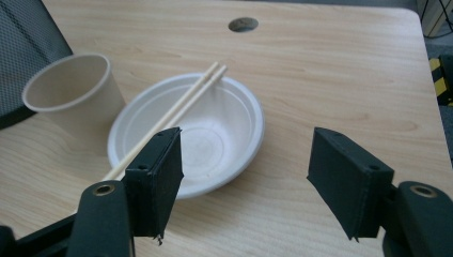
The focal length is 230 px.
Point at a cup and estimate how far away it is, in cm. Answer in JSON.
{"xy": [71, 92], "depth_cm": 23.6}
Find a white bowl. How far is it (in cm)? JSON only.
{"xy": [220, 125], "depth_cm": 25.3}
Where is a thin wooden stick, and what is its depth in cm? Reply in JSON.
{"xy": [192, 92], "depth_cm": 23.5}
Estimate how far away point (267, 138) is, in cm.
24.1
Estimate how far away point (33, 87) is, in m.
0.208
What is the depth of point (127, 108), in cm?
22.3
